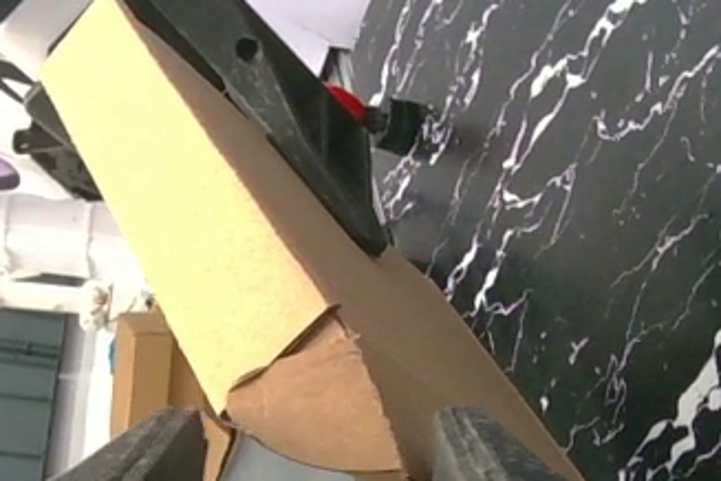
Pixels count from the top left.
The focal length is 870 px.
The z-distance from the camera to the cardboard at (323,347) is 157 millimeters.
